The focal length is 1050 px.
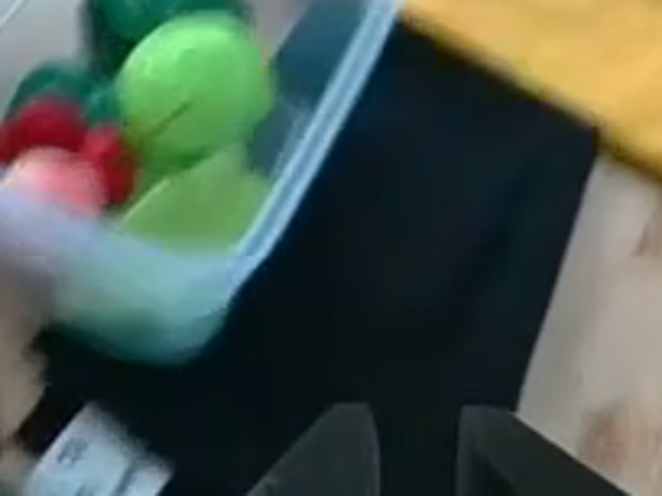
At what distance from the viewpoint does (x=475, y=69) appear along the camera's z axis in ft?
1.50

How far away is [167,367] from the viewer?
34.4cm

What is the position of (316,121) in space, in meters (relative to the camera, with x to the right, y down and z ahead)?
(-0.004, -0.037, 0.312)

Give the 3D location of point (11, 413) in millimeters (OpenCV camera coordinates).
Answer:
(-102, 53, 334)

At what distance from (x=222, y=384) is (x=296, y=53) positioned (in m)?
0.14

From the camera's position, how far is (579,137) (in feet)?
1.47

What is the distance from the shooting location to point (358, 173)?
0.41 meters

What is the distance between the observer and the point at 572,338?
40.8cm

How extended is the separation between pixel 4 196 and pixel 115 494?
10.2 centimetres

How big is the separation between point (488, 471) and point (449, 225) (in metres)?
0.32

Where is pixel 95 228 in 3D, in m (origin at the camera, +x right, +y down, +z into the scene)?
(-0.062, -0.005, 0.280)

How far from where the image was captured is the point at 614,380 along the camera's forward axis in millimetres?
402

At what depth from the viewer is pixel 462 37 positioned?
1.526 feet

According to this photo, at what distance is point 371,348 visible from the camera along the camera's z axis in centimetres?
36.8

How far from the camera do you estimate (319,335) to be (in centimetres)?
36.7

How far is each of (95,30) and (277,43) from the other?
7.9 cm
